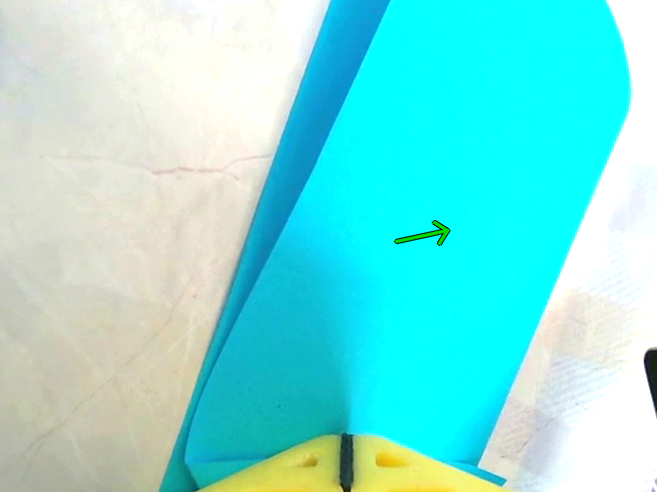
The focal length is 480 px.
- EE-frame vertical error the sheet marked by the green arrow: 0.039 m up
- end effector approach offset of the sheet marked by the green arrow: 0.022 m
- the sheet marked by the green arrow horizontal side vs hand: right
